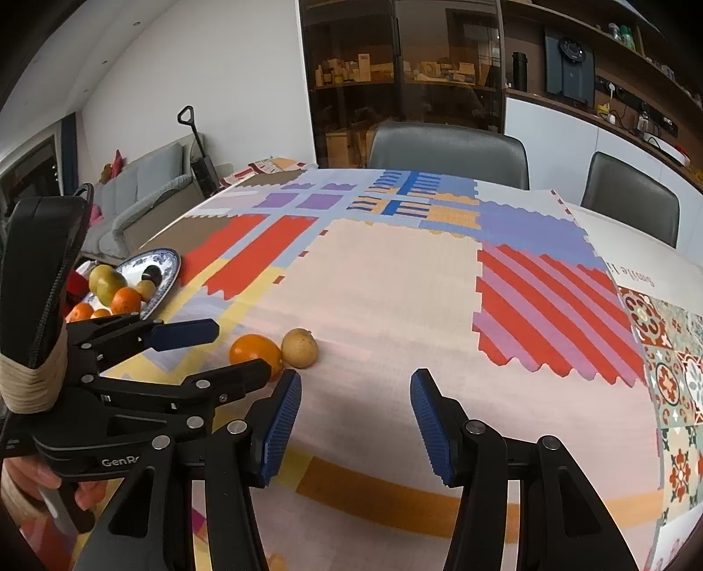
| the small tan round fruit located at (298, 348)–the plate located at (167, 258) distance | 11.0 in. |
| the small tan round fruit located at (298, 348) breadth | 0.9 in. |
| the small tan round fruit located at (298, 348) z distance from camera | 6.8 in. |
| distance from camera to the plate located at (167, 258) | 12.2 in. |
